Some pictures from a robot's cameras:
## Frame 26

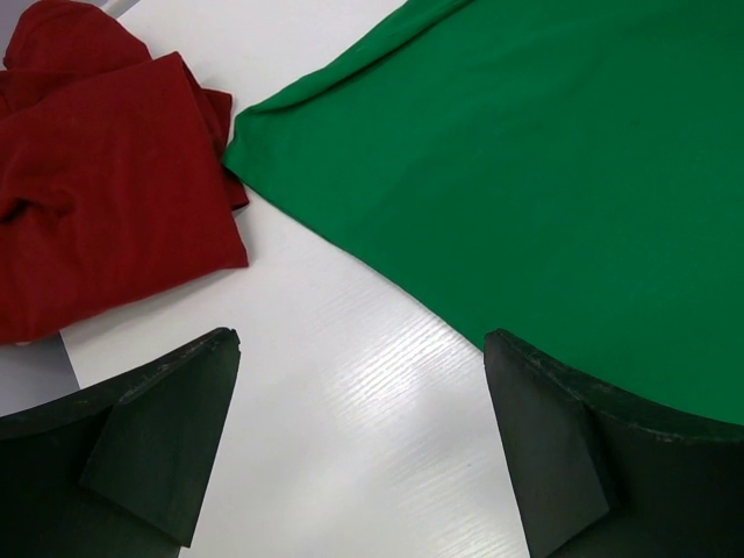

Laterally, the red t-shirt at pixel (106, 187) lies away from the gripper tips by 20.3 cm to the left.
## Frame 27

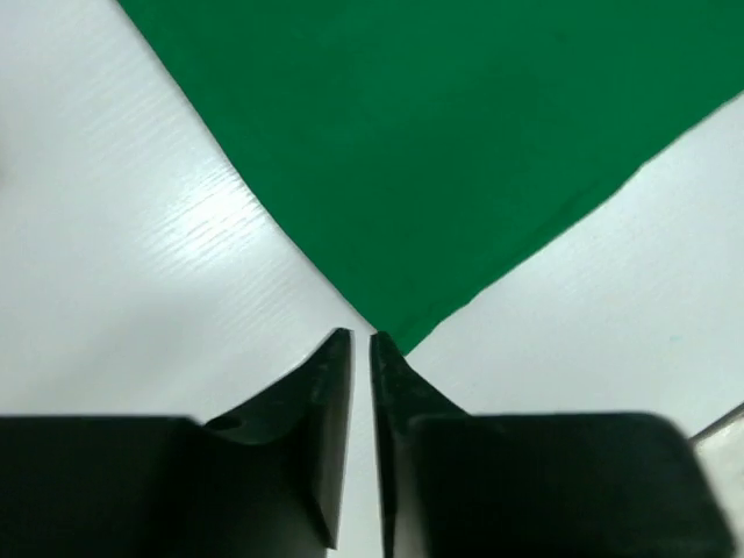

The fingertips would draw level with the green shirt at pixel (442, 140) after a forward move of 13.9 cm.
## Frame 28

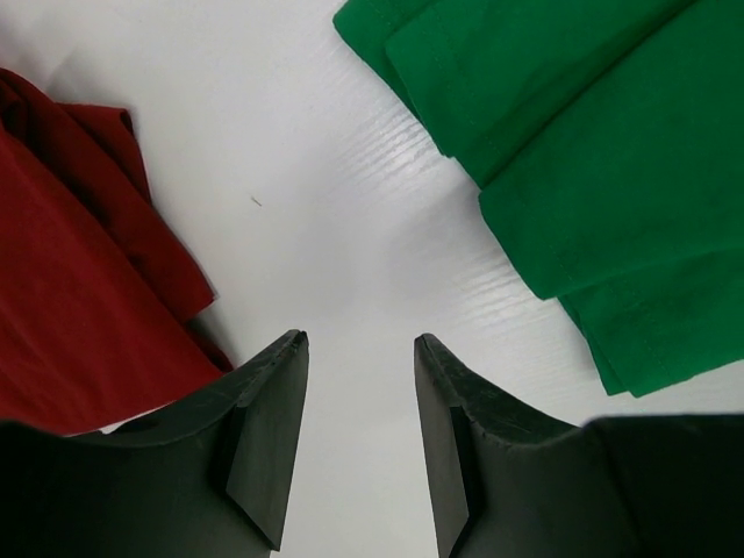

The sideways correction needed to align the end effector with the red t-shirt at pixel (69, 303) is 14.8 cm to the left.
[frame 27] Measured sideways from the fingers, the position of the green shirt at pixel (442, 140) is 4.3 cm to the right.
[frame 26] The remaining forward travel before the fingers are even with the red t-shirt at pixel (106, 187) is 20.0 cm.
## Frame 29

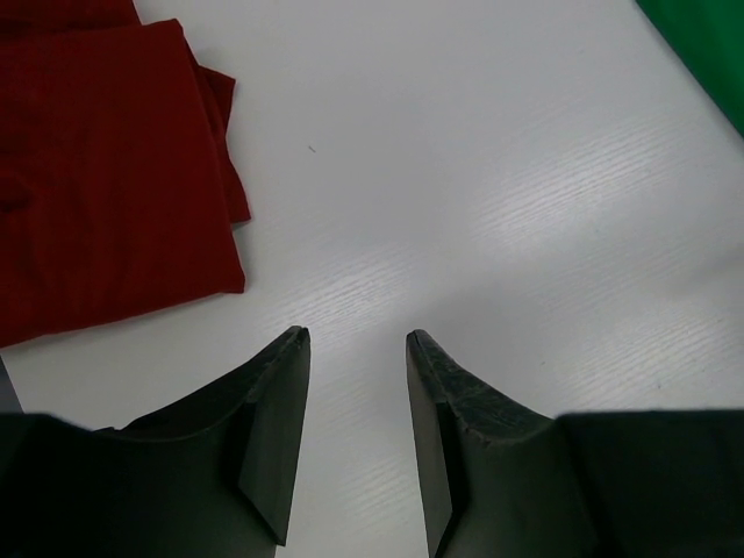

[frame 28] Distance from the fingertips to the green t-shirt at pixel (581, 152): 9.8 cm.
